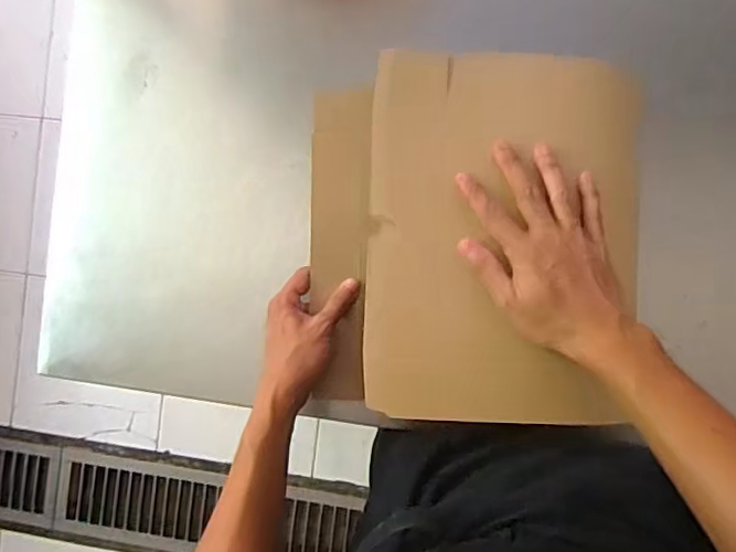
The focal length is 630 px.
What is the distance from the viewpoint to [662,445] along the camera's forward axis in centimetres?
44.1

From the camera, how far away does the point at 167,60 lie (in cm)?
68.2

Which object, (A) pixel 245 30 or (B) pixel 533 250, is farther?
(A) pixel 245 30

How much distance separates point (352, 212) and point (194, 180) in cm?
17.7

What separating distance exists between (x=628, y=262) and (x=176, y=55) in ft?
1.68

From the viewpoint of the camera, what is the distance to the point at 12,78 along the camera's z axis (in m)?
1.65

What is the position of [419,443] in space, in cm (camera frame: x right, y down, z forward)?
(4.8, 15.5, 58.6)

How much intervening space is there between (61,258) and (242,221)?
0.21 meters

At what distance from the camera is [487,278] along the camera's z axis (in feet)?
1.75

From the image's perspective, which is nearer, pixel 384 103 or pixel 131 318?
pixel 384 103

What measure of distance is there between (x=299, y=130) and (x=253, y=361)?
0.823 ft

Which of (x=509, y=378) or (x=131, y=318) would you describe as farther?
(x=131, y=318)

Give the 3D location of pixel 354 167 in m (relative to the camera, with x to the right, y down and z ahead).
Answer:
(-0.014, -0.111, 0.648)

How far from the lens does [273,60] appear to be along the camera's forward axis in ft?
2.25

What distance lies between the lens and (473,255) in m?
0.54

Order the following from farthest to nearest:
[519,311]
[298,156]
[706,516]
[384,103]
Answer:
[298,156]
[384,103]
[519,311]
[706,516]

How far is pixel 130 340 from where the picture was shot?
0.70 meters

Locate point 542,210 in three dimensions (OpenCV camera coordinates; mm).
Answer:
(147, -55, 535)

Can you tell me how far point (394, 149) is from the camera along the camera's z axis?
55.5 cm

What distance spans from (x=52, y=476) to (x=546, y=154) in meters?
1.57

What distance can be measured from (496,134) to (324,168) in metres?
0.18

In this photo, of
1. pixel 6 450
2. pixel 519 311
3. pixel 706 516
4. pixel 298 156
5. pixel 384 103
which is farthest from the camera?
pixel 6 450

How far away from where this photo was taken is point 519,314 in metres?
0.50
